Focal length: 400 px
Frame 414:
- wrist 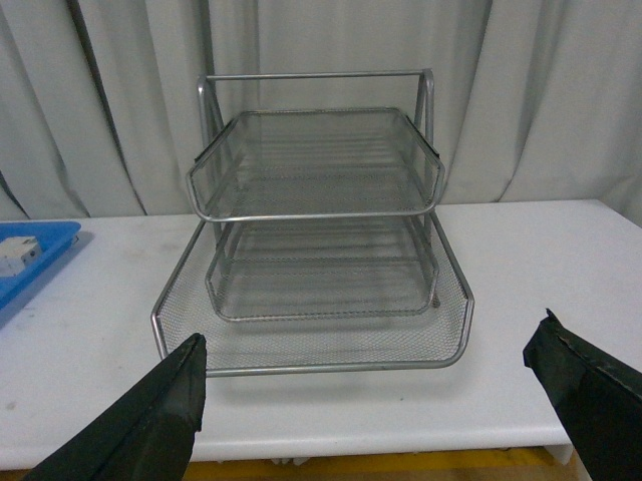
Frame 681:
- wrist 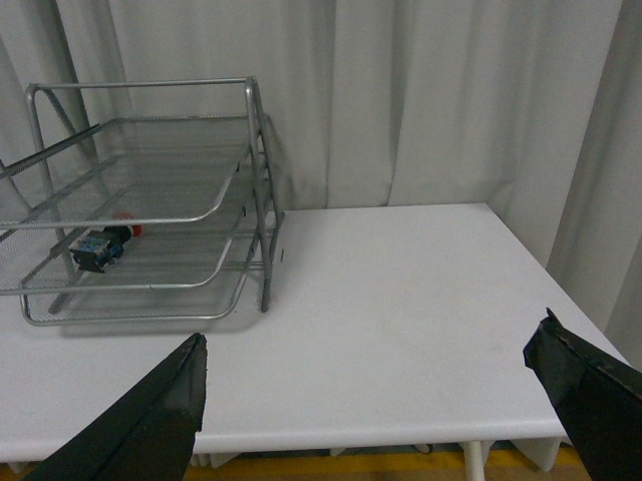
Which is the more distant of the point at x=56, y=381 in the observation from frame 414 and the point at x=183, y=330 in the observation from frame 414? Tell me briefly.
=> The point at x=56, y=381 in the observation from frame 414, I'd say.
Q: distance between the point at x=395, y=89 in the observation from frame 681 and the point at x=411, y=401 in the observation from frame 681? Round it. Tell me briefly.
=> That's roughly 48 centimetres.
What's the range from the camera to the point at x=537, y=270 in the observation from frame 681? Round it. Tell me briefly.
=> Depth: 58 centimetres.
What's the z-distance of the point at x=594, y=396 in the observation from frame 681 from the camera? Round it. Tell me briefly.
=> It's roughly 8 centimetres from the lens.
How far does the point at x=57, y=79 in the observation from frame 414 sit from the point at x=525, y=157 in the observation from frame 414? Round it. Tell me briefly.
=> It's about 76 centimetres.
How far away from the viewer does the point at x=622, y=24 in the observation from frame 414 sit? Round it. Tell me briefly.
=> Its depth is about 57 centimetres.
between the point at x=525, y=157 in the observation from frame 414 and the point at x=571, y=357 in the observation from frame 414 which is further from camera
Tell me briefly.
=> The point at x=525, y=157 in the observation from frame 414 lies farther out.
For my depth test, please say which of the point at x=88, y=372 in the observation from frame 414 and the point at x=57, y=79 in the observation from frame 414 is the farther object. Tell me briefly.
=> Farther: the point at x=57, y=79 in the observation from frame 414
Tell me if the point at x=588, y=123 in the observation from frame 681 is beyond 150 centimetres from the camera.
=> Nope
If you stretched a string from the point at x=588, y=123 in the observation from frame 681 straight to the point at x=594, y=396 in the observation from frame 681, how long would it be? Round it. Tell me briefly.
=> I get 69 centimetres.
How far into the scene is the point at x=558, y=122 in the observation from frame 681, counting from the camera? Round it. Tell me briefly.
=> Roughly 62 centimetres.
